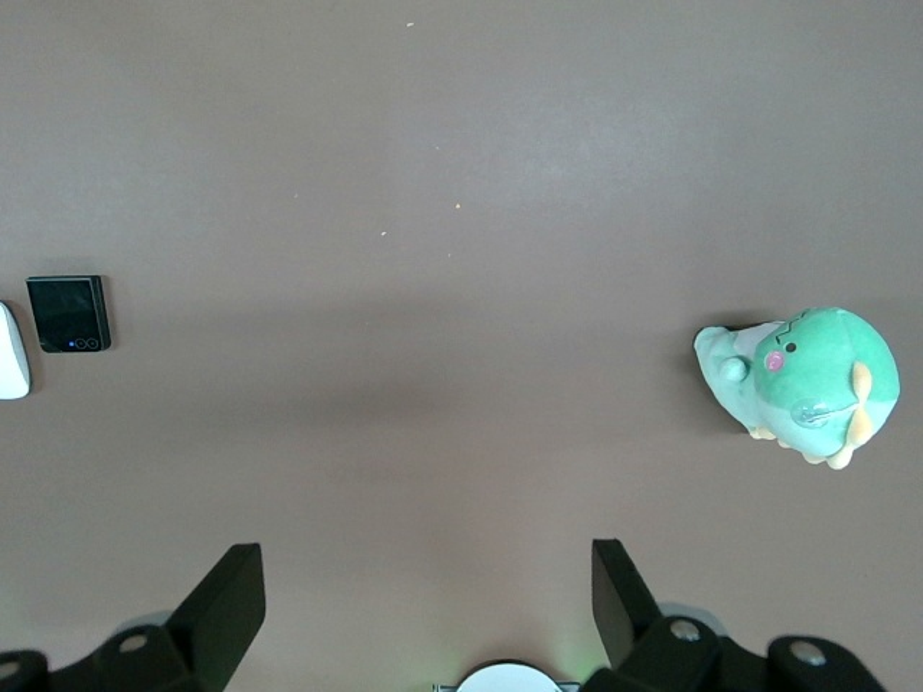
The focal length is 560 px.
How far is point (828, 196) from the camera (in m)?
0.563
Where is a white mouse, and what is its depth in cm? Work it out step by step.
Location: (15, 366)
Opposite edges: (15, 320), (15, 398)
Size in the image = 398 - 320 = 78 px
Actual size ~ 8.9 cm
Depth = focal length * actual size / size in the image = 560 * 8.9 / 78 = 63.9 cm
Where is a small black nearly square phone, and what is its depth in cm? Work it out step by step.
Location: (68, 306)
Opposite edges: (63, 278), (75, 352)
Size in the image = sqrt((75 - 63)**2 + (352 - 278)**2) = 75 px
Actual size ~ 8.2 cm
Depth = focal length * actual size / size in the image = 560 * 8.2 / 75 = 61.2 cm
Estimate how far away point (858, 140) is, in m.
0.548
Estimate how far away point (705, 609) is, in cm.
68.8
